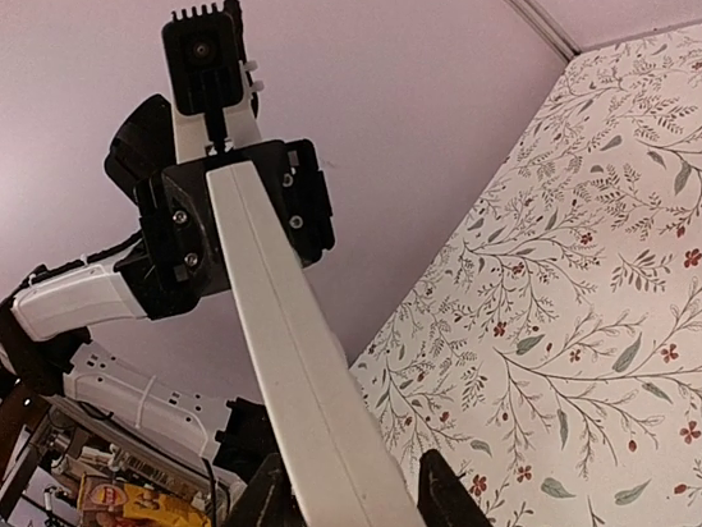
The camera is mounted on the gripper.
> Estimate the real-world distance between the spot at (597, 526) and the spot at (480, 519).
23.6 cm
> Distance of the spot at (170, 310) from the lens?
32.7 cm
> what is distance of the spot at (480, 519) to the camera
6.5 cm
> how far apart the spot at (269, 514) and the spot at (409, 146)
63.4 cm
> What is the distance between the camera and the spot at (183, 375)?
66.1 cm
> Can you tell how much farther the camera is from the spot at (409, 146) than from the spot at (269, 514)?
58.3 cm
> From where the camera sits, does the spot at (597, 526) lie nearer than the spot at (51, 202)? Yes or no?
yes
